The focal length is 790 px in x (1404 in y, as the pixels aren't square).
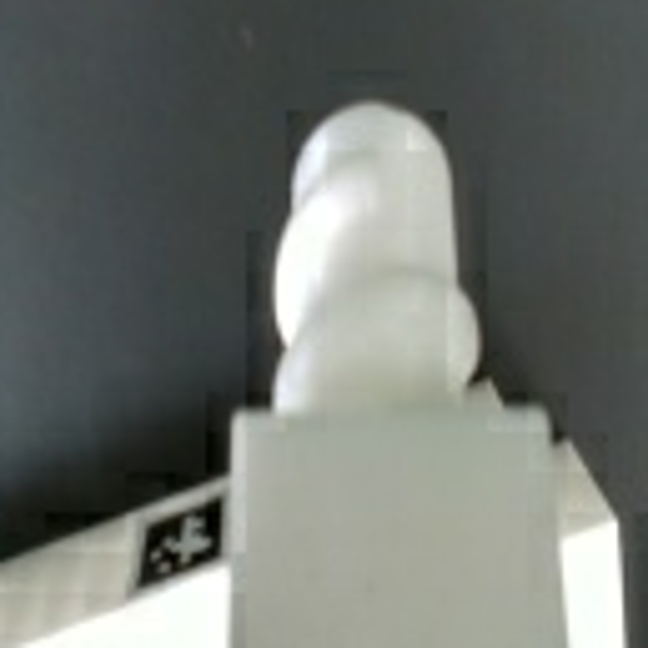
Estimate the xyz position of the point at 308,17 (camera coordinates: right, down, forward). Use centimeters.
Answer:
(-0.4, -4.1, 18.9)

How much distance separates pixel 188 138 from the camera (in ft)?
0.627

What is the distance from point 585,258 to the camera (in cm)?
20.5

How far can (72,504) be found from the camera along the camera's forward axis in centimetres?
20.3

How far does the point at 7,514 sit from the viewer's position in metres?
0.202

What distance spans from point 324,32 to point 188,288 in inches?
1.91

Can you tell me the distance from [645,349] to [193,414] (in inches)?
4.70

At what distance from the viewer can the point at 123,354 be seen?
0.198m

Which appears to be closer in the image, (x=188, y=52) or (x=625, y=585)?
(x=188, y=52)

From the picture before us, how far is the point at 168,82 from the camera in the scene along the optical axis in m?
0.189

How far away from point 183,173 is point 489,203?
0.251ft

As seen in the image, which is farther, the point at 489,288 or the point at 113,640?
the point at 489,288

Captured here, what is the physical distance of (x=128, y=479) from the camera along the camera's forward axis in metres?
0.204

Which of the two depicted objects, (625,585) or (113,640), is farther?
(625,585)

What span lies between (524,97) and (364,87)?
1.59 inches

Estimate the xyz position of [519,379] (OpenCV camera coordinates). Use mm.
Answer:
(52, 8, 209)

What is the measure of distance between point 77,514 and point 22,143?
0.178ft

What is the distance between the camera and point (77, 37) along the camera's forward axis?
185mm

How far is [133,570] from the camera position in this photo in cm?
18.5

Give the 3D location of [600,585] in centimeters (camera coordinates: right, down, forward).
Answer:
(6.4, 3.4, 18.2)

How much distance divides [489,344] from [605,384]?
3.3 centimetres
